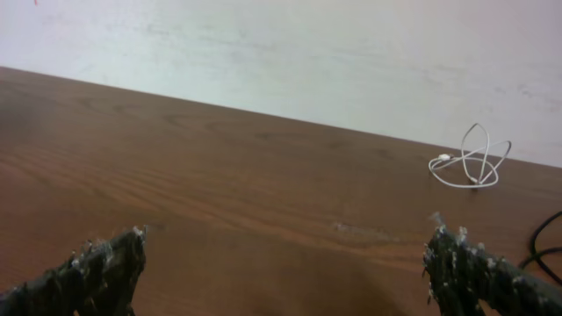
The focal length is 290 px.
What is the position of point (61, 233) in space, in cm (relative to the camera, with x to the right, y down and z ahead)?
(-23.4, 8.4, 30.5)

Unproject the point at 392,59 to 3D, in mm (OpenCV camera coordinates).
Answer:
(215, -183, 532)

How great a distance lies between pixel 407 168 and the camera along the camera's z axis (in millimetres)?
500

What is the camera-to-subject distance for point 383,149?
55.1 centimetres

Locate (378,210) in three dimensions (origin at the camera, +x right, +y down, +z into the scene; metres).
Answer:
(0.140, 0.074, 0.394)

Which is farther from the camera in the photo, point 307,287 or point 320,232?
point 320,232

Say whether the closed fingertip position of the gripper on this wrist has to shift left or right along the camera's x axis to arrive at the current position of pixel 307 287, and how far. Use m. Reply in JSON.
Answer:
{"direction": "right", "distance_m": 0.029}

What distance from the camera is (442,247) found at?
83 mm

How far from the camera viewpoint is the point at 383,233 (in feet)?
1.168

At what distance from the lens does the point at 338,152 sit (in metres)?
0.526

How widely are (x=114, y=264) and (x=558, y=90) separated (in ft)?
2.300

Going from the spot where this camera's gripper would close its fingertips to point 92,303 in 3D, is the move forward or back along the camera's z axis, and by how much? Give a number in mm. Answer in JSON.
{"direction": "back", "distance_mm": 19}

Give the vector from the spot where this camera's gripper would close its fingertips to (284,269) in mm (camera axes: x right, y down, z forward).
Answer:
(6, 82, 202)

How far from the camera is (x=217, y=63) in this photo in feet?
2.001

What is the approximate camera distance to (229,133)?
54.4 cm

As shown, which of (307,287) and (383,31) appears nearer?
(307,287)

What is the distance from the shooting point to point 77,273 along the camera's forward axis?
0.072 m

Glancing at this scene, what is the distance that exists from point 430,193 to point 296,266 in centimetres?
26.5

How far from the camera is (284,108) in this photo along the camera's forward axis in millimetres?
627

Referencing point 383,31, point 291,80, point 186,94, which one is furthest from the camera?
point 186,94

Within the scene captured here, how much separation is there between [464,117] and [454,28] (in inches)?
6.69

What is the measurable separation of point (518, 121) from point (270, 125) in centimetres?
47.7

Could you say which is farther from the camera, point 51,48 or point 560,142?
point 51,48

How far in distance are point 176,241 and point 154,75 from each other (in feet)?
1.567

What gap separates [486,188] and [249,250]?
411 millimetres

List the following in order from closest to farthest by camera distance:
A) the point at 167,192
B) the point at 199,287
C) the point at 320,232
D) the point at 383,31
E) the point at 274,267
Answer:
the point at 199,287, the point at 274,267, the point at 320,232, the point at 167,192, the point at 383,31

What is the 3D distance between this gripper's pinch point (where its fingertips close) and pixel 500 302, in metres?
0.059
